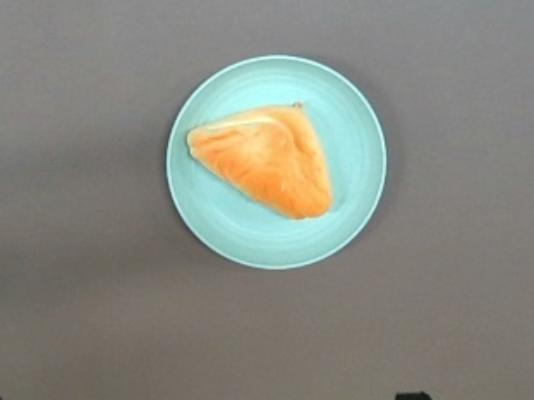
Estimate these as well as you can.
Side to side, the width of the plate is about 7.9 inches.
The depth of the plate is 24.3 inches.
